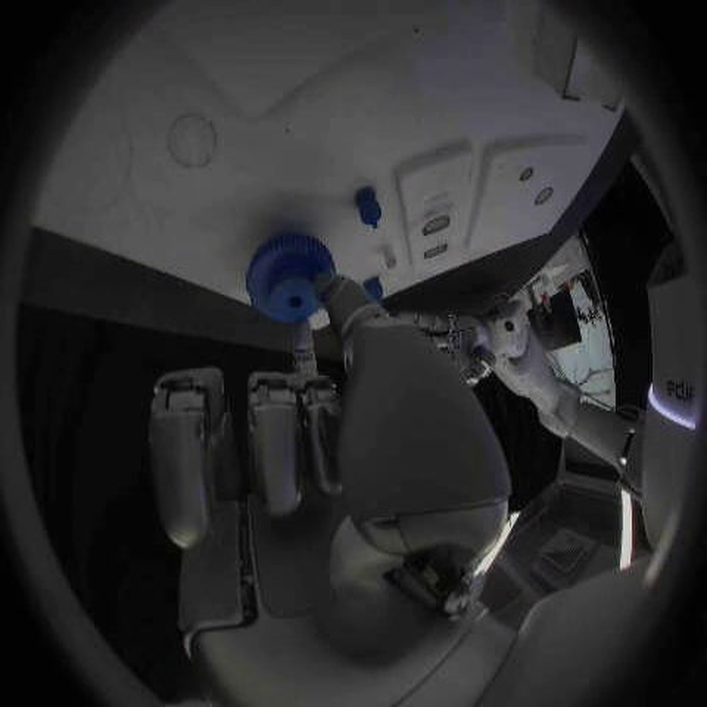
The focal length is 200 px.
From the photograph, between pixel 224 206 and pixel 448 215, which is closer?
pixel 224 206

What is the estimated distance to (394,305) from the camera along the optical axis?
0.329 meters

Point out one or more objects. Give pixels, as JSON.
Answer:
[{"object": "blue gear", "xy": [289, 276]}]

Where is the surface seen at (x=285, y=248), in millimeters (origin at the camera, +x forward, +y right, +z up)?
(121, -41, 55)

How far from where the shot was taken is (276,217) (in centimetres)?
11.2

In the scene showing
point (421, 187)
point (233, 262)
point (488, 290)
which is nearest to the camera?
point (421, 187)

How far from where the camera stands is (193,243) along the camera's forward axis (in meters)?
0.100

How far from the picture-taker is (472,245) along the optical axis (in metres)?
0.189

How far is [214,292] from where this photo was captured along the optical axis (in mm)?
155

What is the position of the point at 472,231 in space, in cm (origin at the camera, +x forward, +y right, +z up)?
(16.1, 12.3, 9.5)

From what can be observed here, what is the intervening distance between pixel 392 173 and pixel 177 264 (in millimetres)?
154

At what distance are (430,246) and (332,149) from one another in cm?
12.6

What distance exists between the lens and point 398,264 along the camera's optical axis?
0.674ft

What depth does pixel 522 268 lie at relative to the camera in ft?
0.982

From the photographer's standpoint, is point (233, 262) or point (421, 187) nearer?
point (421, 187)

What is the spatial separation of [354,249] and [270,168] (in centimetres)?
9.6

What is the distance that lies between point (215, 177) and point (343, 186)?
0.073 meters

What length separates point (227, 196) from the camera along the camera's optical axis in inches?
3.35
